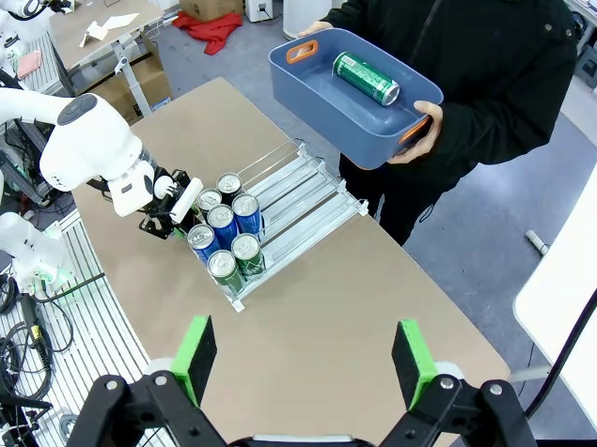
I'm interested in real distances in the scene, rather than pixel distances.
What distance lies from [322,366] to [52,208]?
206.8cm

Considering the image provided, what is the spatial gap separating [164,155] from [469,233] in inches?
64.35

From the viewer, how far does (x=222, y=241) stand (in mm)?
674

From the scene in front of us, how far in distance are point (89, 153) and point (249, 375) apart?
50.2cm

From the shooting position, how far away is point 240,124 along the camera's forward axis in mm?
933

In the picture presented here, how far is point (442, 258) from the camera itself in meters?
1.71

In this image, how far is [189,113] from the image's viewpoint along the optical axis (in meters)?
0.96

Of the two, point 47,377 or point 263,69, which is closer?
point 47,377

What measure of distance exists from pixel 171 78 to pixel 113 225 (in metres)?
1.99

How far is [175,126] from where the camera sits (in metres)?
0.94

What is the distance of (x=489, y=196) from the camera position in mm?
1880

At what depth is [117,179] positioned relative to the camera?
490mm

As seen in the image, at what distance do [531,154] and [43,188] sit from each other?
3346 millimetres

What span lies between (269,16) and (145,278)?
2760 millimetres

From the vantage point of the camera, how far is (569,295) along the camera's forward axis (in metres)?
0.69

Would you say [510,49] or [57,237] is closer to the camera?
[510,49]

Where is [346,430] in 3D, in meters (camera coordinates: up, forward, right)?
(-0.406, 0.575, 0.095)

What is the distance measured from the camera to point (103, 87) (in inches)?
69.85

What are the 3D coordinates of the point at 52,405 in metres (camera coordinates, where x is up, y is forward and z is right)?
(-0.481, 0.635, -0.659)

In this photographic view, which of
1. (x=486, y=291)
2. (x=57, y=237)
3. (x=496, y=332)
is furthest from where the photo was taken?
(x=486, y=291)

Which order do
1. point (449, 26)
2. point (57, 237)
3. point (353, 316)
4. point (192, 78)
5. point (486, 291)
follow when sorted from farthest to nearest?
point (192, 78), point (486, 291), point (57, 237), point (353, 316), point (449, 26)

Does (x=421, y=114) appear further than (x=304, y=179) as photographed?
No

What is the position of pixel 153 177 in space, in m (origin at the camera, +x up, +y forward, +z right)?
(0.077, 0.517, -0.236)
